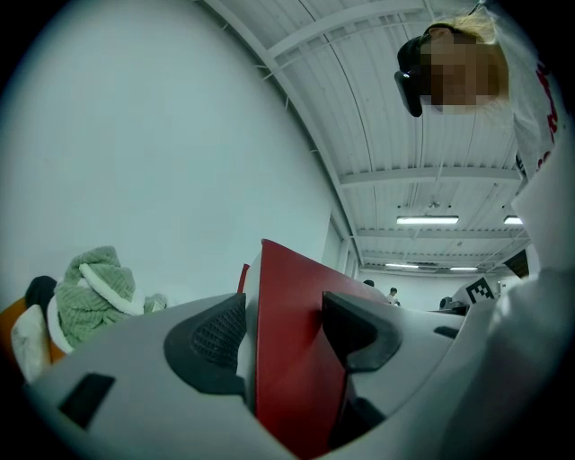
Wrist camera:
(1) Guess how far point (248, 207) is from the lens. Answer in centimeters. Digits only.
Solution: 92.3
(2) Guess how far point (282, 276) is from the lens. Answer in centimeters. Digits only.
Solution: 10.8
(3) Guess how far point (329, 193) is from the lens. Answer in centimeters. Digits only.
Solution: 224.9
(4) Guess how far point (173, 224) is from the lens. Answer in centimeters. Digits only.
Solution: 54.6
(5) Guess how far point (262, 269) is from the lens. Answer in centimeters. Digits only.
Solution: 10.3
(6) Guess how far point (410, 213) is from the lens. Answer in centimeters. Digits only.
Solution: 224.8
